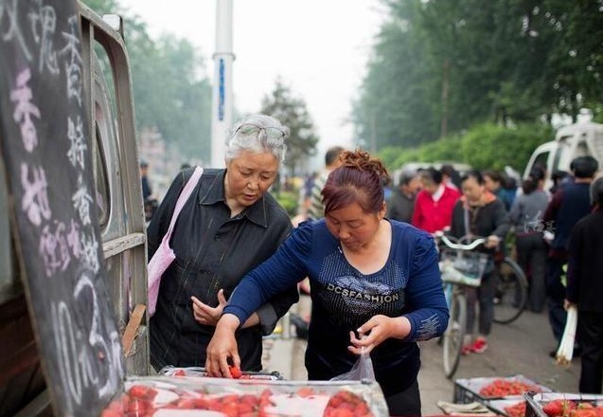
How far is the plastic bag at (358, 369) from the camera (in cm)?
201.2
